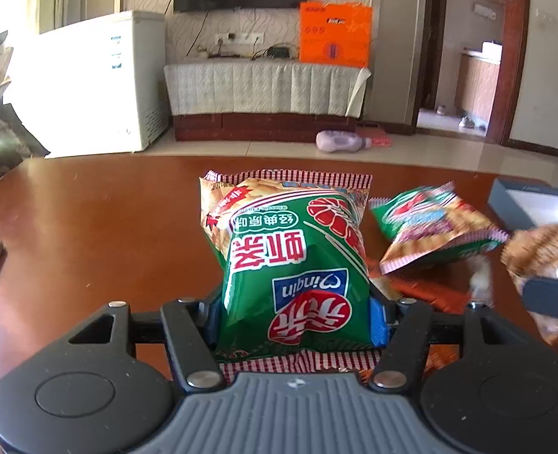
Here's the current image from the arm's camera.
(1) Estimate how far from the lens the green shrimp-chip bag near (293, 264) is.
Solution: ~11.4 centimeters
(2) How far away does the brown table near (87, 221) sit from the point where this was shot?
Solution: ~35.3 centimeters
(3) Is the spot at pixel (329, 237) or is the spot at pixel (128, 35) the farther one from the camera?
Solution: The spot at pixel (128, 35)
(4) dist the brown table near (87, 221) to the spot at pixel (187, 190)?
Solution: ~15.0 centimeters
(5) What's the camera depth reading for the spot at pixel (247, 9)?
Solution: ~181.6 centimeters
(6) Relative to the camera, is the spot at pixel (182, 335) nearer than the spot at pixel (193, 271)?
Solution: Yes
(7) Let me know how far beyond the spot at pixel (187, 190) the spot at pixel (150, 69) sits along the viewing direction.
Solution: ~126.5 centimeters
